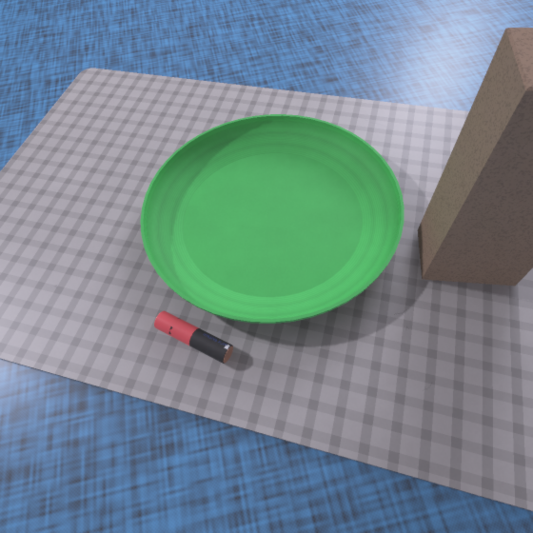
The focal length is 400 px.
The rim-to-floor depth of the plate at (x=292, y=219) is 16 millimetres.
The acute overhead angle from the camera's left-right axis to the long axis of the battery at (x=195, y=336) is 28°.
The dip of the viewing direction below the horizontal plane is 59°.
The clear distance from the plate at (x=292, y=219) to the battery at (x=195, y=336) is 10 millimetres.
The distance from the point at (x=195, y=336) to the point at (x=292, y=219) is 96 millimetres.
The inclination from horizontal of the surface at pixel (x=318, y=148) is 25°.
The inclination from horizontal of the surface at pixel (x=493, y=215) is 90°.
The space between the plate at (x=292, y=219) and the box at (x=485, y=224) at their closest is 12 millimetres.
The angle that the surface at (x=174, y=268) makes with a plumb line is 60°.
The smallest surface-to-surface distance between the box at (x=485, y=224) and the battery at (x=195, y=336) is 112 millimetres.
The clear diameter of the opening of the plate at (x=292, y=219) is 153 millimetres.
